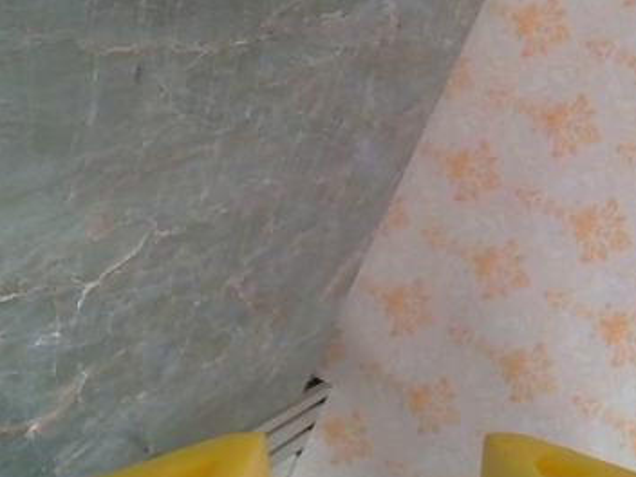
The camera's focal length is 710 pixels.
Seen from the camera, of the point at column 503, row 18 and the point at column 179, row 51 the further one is the point at column 503, row 18.
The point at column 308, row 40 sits 34 cm from the camera.
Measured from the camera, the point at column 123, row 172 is 27 cm away.
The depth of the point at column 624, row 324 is 60 cm.
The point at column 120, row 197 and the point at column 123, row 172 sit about 1 cm from each other.
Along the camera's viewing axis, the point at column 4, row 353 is 26 cm out.
